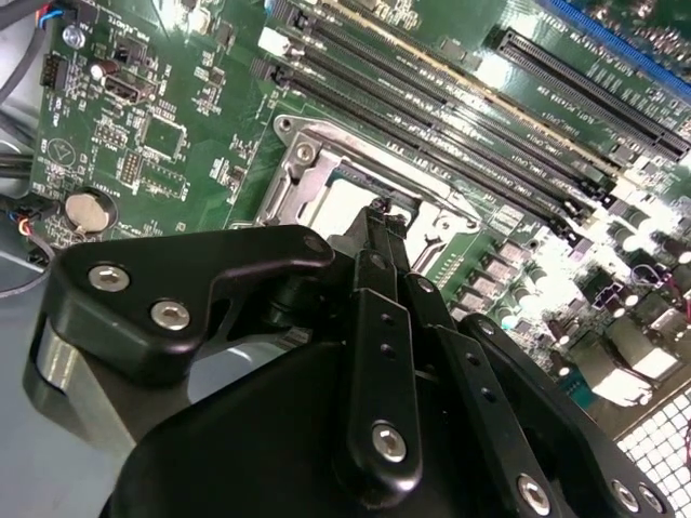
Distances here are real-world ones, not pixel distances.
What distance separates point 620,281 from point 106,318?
0.705 feet

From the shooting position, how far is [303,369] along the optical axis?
3.12 inches

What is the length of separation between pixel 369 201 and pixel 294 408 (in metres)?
0.126

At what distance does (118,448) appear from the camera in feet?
0.209

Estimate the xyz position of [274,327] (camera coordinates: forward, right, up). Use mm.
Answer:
(108, -18, -17)

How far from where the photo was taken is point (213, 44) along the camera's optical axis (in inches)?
6.50

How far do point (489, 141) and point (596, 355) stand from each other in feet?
0.406

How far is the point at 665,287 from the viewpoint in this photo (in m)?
0.185

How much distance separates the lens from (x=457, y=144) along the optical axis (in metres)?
0.176

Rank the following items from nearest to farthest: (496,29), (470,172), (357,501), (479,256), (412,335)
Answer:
(357,501) < (412,335) < (496,29) < (470,172) < (479,256)

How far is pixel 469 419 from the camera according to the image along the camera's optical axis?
77mm

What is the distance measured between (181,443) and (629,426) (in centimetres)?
22.8

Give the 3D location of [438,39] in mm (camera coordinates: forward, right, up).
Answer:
(161, 35, 83)

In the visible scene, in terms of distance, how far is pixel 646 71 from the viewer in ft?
0.523

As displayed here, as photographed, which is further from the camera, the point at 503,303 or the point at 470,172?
the point at 503,303

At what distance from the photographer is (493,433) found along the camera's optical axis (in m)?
0.074

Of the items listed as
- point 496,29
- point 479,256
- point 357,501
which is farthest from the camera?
point 479,256

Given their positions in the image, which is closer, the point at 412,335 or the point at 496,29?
the point at 412,335

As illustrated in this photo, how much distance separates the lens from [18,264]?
0.210m

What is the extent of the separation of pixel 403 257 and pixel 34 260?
0.605 ft

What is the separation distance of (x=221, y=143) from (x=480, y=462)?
0.526ft

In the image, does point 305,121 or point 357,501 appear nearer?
point 357,501

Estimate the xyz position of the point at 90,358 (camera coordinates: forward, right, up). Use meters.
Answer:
(0.068, -0.041, -0.016)
